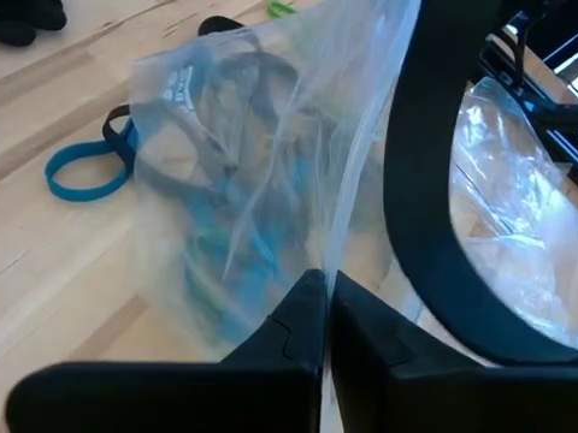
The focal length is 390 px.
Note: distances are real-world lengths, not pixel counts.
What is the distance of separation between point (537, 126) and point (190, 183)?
1.430ft

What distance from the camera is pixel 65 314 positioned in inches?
8.51

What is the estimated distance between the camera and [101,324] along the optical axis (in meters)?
0.222

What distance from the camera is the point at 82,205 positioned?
24.3 cm

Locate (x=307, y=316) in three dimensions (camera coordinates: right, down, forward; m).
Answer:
(0.003, 0.019, 0.074)

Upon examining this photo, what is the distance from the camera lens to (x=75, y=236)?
0.234m

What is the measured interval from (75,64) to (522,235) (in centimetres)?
44.3

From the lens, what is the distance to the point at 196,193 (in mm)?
270

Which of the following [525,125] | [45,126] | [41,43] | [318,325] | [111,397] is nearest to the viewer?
[111,397]

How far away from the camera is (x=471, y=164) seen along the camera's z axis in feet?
1.392

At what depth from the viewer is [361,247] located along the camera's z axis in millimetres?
319

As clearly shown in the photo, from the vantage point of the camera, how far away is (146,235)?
252 mm

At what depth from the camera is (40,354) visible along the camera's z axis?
0.204m

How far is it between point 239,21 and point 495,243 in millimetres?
330

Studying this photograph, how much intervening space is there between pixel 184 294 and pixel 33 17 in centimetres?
21.4

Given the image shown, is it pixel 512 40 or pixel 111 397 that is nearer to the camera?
pixel 111 397

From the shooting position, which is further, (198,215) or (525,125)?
(525,125)

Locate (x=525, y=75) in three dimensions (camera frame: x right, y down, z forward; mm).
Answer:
(309, -185, 517)

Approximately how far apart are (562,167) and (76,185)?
1.729 ft

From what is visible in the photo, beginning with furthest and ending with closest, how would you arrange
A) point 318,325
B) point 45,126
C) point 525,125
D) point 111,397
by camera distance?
point 525,125 > point 45,126 > point 318,325 > point 111,397

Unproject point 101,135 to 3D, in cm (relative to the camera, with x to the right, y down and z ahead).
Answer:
(-13.0, -5.6, 26.5)

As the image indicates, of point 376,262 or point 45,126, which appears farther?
point 376,262

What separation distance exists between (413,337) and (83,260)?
0.721 ft
